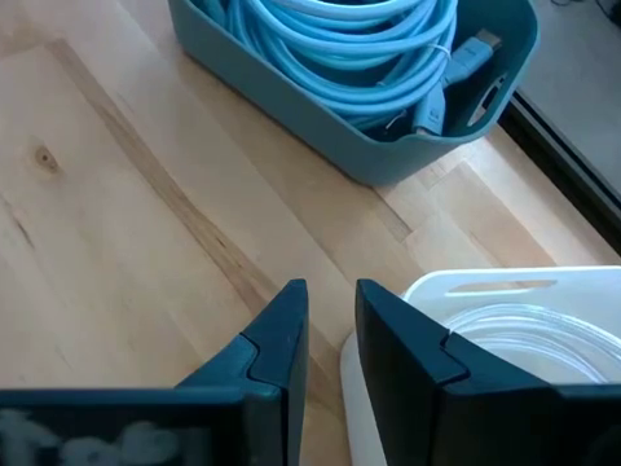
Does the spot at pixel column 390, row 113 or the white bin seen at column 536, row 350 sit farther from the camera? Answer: The spot at pixel column 390, row 113.
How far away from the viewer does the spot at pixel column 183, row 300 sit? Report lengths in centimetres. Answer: 21.2 centimetres.
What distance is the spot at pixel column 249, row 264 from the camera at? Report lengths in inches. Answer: 9.0 inches.
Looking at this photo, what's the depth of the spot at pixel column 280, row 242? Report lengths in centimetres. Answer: 23.9 centimetres.
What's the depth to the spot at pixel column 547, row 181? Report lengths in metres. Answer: 0.317 metres.
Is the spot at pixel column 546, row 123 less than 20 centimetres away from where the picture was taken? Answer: Nope.
